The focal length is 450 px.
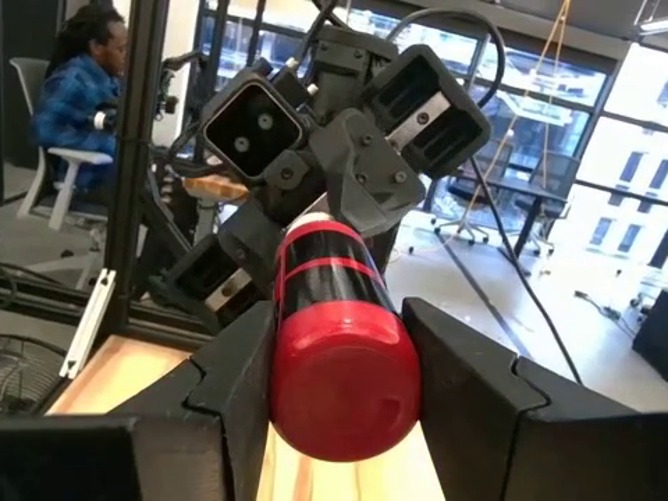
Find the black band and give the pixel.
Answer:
[329, 272]

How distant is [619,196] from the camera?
4750 millimetres

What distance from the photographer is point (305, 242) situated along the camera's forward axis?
5.19 inches

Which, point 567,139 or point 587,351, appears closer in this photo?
point 587,351

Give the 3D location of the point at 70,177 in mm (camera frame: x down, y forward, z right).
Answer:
(-297, 1769, -1073)

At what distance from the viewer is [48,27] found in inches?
121.21

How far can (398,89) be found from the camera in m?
0.23

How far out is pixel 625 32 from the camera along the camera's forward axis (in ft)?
14.52

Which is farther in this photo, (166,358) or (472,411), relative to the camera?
(166,358)

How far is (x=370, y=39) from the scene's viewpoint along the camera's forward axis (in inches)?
11.37

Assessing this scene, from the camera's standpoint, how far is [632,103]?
15.061 feet

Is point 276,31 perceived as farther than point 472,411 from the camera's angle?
Yes

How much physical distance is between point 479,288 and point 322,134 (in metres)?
3.81

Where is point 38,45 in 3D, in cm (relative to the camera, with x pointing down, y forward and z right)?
(-146.1, 306.0, -210.5)

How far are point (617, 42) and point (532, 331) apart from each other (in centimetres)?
309.6

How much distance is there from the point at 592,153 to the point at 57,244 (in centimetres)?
484.6

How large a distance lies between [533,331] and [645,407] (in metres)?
0.79

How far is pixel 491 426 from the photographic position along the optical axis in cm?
6.7
